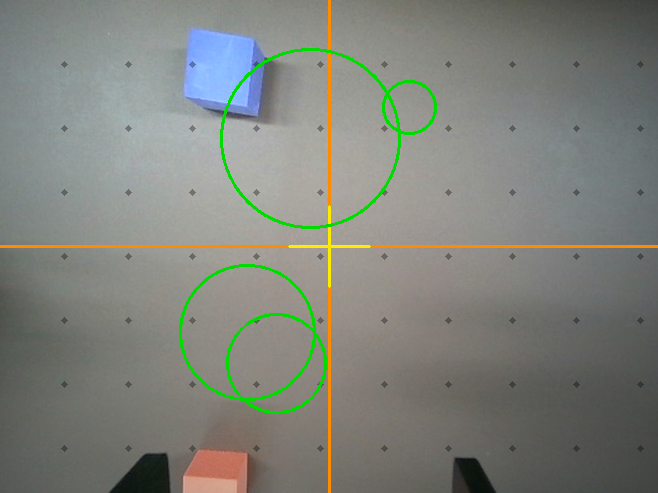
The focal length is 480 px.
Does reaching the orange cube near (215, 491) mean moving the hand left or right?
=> With the gripper as reference, the orange cube near (215, 491) sits to the left.
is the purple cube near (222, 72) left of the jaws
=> Yes
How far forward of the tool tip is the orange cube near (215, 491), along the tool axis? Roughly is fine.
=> For the fingertips to be even with the orange cube near (215, 491), the arm must advance 35 cm.
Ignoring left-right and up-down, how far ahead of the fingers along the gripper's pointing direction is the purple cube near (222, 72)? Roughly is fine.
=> The remaining forward travel before the fingers are even with the purple cube near (222, 72) is 31 cm.
